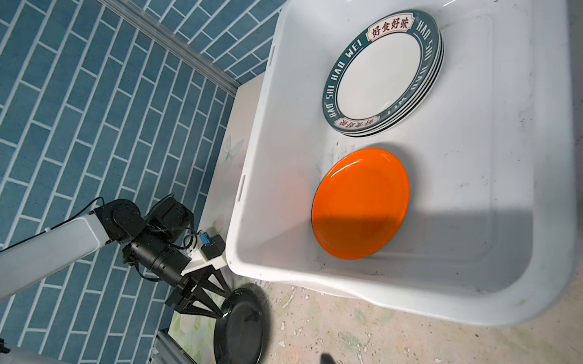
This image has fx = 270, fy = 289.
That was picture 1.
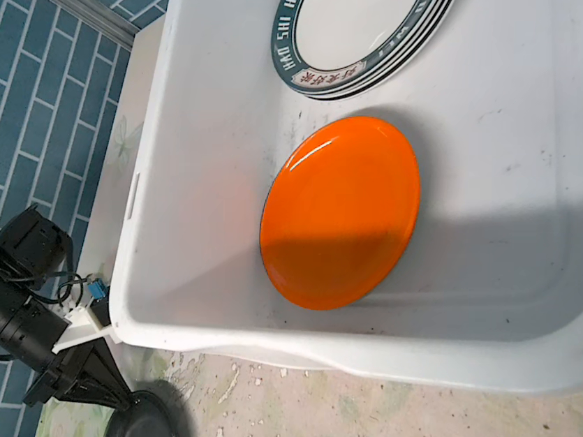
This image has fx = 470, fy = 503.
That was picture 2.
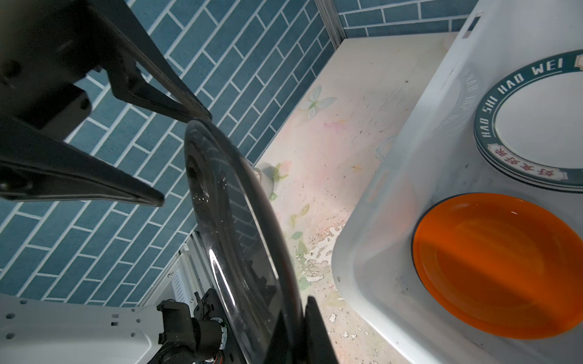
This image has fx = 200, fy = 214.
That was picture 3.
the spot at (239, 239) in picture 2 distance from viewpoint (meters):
0.427
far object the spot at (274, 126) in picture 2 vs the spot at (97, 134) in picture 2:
spot at (97, 134) in picture 2
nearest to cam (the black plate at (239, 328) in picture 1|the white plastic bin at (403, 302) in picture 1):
white plastic bin
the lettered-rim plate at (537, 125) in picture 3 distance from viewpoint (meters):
0.266
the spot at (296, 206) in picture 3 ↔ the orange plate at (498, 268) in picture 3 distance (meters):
0.323
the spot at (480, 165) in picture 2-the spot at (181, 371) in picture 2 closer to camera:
spot at (480, 165) in picture 2
